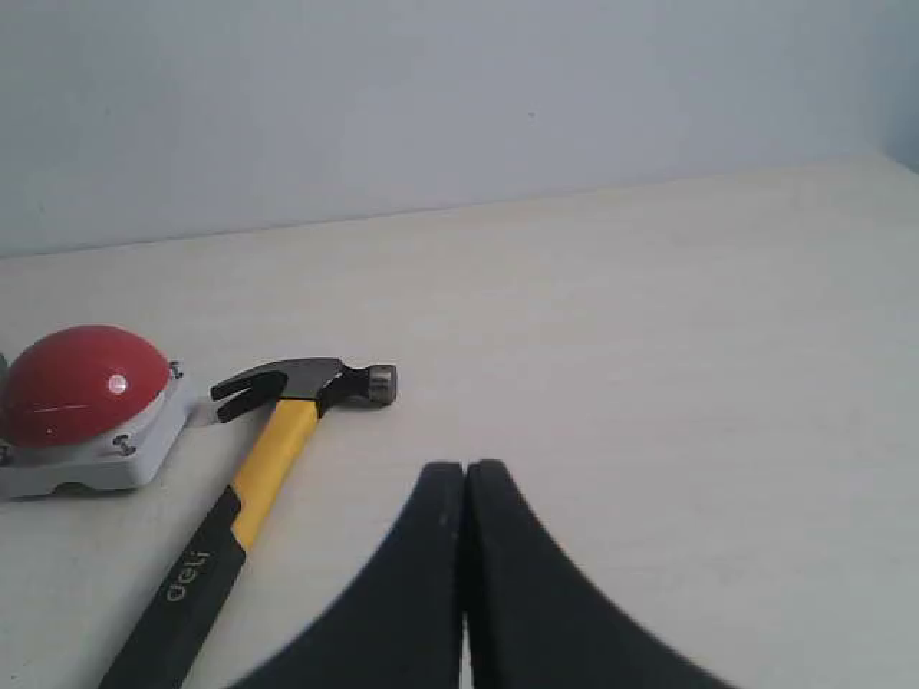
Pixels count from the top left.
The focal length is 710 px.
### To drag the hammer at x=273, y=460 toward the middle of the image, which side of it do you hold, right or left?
right

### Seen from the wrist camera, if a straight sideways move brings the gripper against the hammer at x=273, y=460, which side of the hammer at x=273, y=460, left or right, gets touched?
right

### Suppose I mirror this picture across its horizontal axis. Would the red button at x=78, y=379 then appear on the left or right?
left

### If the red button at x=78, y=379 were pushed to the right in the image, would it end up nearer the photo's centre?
yes

